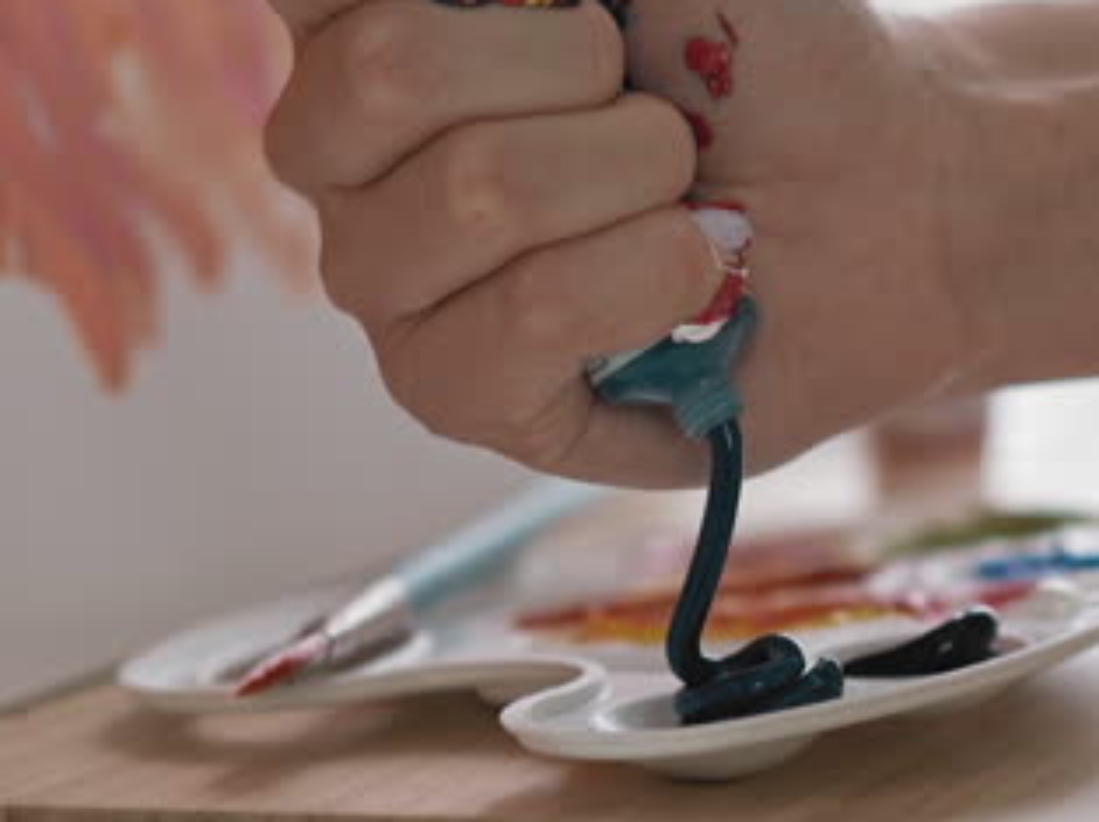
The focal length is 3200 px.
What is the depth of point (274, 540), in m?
0.660
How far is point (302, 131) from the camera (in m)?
0.513
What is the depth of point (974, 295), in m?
0.585
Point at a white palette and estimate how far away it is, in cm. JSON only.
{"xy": [645, 687], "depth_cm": 54.9}
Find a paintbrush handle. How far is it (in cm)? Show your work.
Pixel: (488, 543)
Edges: (407, 592), (596, 487)
Span in pixels = √((596 − 407)² + (592 − 487)²) = 216 px
Actual span ≈ 4.5 cm
Distance from the camera = focal length × actual span ÷ span in pixels = 3200 × 4.5 ÷ 216 = 66.7 cm
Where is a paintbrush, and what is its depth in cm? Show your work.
Pixel: (414, 589)
Edges: (236, 694), (593, 487)
Span in pixels = √((593 − 236)² + (694 − 487)²) = 413 px
Actual span ≈ 8.1 cm
Distance from the camera = focal length × actual span ÷ span in pixels = 3200 × 8.1 ÷ 413 = 62.8 cm
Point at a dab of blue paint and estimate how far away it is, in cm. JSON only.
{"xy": [1048, 564], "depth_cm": 63.2}
